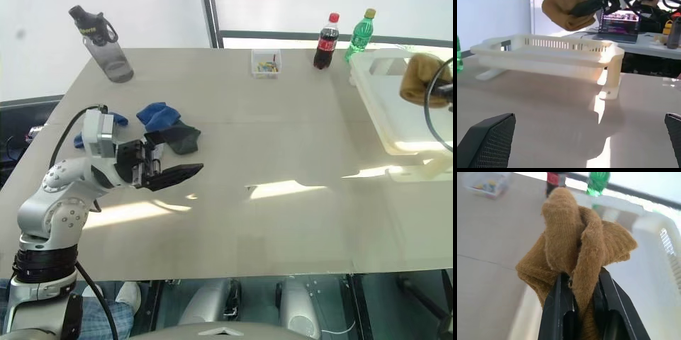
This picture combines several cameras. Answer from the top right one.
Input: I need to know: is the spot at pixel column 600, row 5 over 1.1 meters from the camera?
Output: no
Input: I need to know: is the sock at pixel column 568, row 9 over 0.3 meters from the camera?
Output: yes
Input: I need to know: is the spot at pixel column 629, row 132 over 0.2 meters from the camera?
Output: yes
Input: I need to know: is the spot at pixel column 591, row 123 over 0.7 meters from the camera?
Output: no
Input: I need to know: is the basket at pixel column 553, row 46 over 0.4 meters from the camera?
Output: yes
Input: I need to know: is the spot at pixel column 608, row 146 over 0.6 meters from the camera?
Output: no
